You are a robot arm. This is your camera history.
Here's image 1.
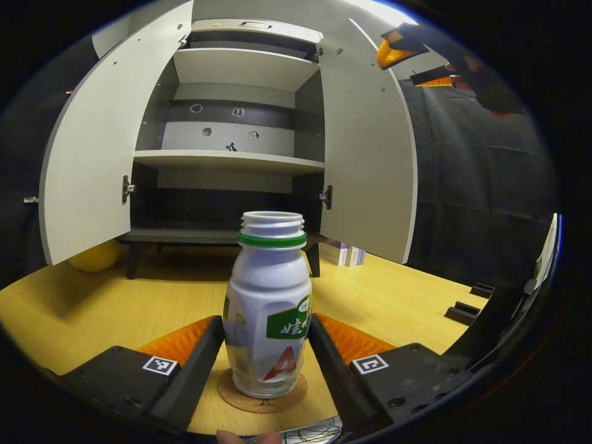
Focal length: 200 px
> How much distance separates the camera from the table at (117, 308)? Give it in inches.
approx. 8.6 inches
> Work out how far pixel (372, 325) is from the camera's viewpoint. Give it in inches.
approx. 12.3 inches
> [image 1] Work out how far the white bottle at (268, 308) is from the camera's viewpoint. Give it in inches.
approx. 3.7 inches
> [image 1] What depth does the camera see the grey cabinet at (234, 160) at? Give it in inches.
approx. 17.3 inches
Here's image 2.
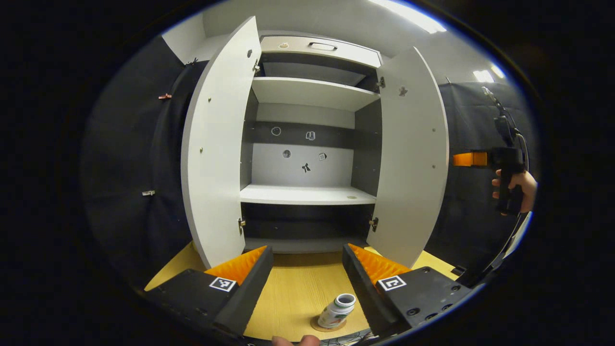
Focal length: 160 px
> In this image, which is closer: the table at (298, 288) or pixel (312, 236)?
the table at (298, 288)
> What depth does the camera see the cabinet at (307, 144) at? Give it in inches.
approx. 29.1 inches
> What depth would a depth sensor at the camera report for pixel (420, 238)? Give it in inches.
approx. 11.2 inches
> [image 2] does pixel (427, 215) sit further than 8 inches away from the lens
yes
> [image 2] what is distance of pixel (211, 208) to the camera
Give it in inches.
approx. 9.7 inches
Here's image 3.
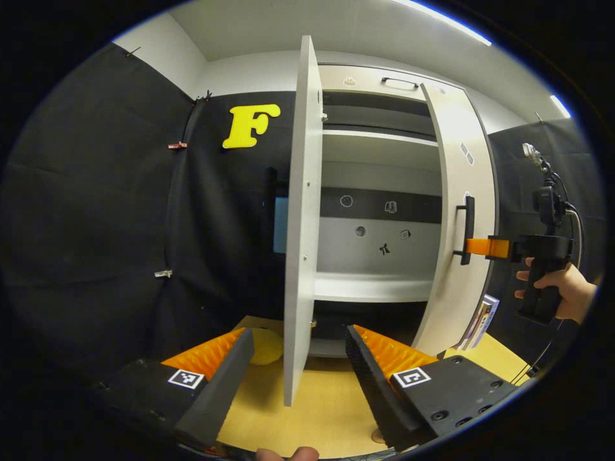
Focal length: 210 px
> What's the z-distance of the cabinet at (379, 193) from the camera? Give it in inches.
approx. 28.4 inches
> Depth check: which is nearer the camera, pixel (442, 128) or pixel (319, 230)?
pixel (442, 128)
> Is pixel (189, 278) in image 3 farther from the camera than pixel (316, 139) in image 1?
yes
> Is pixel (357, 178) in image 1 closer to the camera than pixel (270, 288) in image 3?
yes
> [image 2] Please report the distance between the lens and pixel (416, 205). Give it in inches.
approx. 12.9 inches
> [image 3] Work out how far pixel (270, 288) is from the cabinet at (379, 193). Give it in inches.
approx. 28.6 inches
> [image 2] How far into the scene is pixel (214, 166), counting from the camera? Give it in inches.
approx. 10.4 inches
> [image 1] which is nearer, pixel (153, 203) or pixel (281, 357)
pixel (281, 357)
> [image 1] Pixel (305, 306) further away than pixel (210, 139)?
no
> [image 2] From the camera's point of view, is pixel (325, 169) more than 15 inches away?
yes
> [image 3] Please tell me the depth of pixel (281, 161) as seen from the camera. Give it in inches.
approx. 38.0 inches
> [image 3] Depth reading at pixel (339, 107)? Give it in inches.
approx. 21.8 inches
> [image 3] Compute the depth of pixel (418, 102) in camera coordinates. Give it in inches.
approx. 16.7 inches
